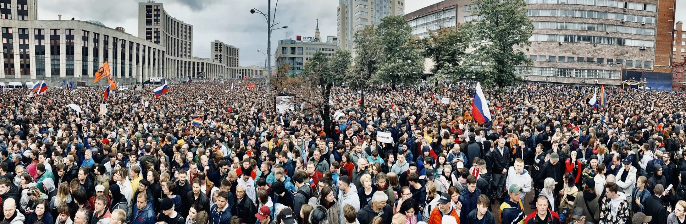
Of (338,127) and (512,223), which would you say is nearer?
(512,223)

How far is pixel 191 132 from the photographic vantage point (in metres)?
12.6

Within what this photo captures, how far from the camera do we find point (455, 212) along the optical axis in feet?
18.0

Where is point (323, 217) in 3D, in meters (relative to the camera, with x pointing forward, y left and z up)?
(5.01, 0.24, -1.25)

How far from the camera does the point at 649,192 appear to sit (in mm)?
6405

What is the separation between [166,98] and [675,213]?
3244cm

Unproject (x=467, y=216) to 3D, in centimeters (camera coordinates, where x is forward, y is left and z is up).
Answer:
(553, -163, -136)

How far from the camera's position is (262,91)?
1816 inches

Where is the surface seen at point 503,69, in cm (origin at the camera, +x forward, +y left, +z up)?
(3111, -1181, 311)

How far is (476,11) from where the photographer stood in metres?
32.7

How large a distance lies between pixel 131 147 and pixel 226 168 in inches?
127

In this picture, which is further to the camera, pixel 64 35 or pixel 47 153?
pixel 64 35

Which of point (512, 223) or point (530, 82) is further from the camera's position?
point (530, 82)

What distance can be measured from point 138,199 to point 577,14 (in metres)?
73.2

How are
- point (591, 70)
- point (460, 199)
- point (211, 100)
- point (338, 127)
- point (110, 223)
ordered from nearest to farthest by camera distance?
1. point (110, 223)
2. point (460, 199)
3. point (338, 127)
4. point (211, 100)
5. point (591, 70)

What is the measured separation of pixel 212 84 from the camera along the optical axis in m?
72.9

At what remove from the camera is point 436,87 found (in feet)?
128

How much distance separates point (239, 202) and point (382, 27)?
41.5m

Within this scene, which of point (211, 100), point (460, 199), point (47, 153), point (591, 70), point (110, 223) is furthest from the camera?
point (591, 70)

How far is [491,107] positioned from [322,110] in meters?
9.55

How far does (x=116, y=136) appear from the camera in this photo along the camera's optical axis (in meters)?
13.1

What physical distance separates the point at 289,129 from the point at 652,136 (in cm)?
1081

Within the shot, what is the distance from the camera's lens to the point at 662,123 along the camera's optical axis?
1444cm
